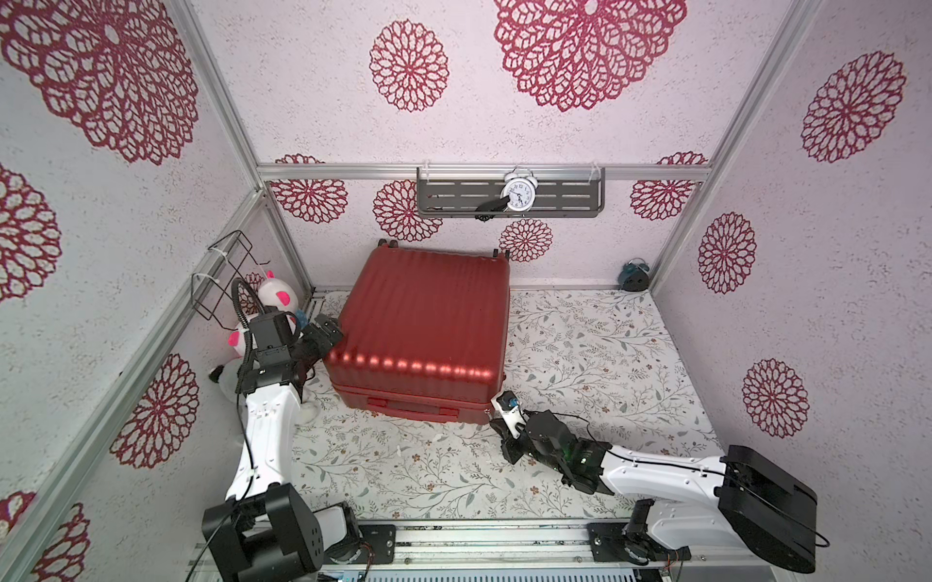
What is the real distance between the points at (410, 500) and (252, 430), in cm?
45.1
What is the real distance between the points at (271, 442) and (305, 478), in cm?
45.1
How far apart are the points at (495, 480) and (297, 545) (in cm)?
52.0
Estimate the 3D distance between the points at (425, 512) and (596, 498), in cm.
38.6
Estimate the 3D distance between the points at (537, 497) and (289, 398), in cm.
58.7
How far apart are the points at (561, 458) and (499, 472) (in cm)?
27.0
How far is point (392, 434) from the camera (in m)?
0.92
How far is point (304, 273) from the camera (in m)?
1.21
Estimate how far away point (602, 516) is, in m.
0.80
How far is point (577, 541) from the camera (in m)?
0.77
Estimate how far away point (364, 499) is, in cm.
81.6
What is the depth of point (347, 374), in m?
0.79
